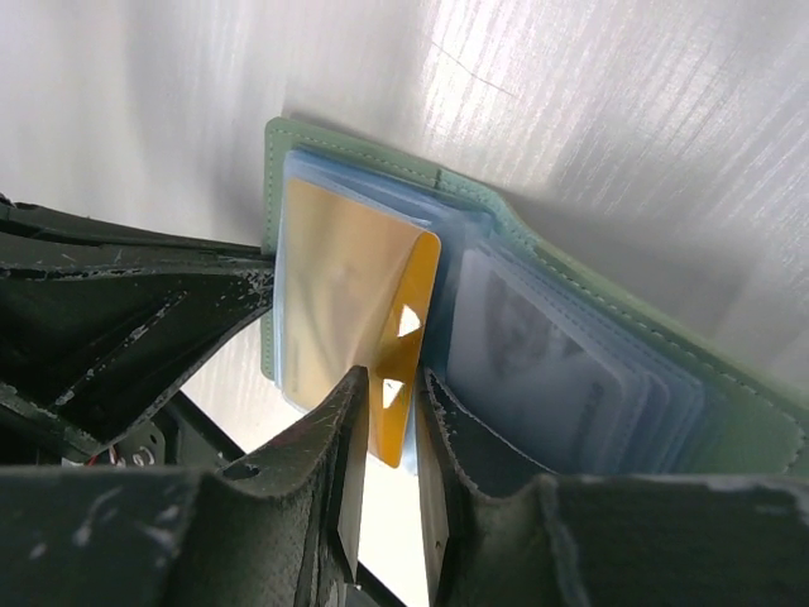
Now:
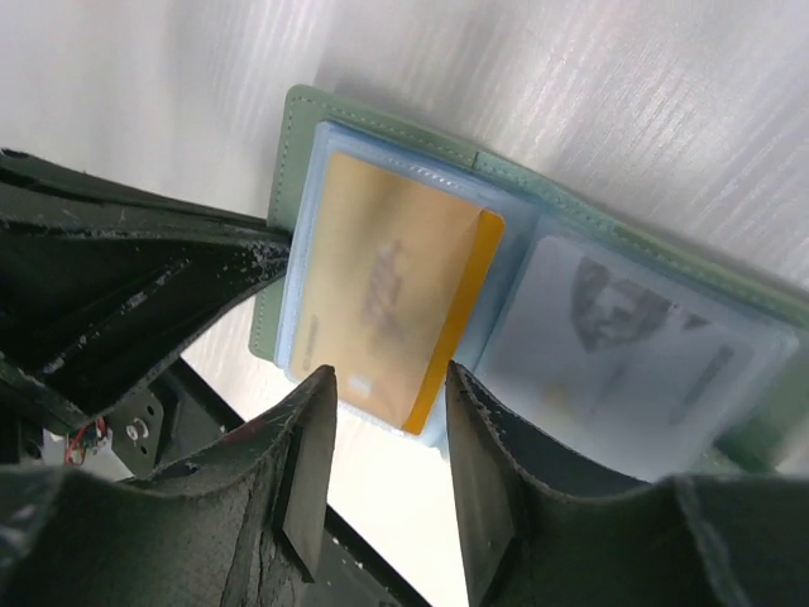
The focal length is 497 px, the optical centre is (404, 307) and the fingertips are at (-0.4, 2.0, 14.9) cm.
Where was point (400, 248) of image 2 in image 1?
[352, 273]
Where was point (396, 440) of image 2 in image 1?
[377, 470]
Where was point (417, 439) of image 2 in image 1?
[395, 470]
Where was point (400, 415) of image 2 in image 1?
[372, 446]
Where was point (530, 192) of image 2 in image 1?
[489, 211]
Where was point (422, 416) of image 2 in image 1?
[397, 447]
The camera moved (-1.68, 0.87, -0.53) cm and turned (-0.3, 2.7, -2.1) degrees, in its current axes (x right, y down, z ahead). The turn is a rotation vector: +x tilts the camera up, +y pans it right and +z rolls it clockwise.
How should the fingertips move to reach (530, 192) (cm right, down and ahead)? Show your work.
Match in image 1: (489, 211)
Lens distortion: small
Corrected for the turn = (489, 211) rotated by (0.3, -2.7, 2.1) degrees = (469, 212)
Parallax in x = 469 - 530 = -61 px
Pixels from centre = 469 - 404 = 65 px
Depth = (focal length × move right - pixels from centre × move ahead) / parallax = (497 × (-1.68) - 65 × (-0.53)) / (-61) = (-834.96 - (-34.45)) / (-61) = -800.51 / (-61) = 13.1 cm
Right of the camera = (x - centre x) × depth / focal length = (530 - 404) × 13.1 / 497 = 3.3 cm
Down from the camera = (y - centre y) × depth / focal length = (192 - 307) × 13.1 / 497 = -3.0 cm
From the fingertips = (right, down, depth) - fingertips = (3.3, -3.0, 13.1) - (-0.4, 2.0, 14.9) = (3.7, -5.0, -1.8) cm
Between the fingers? no
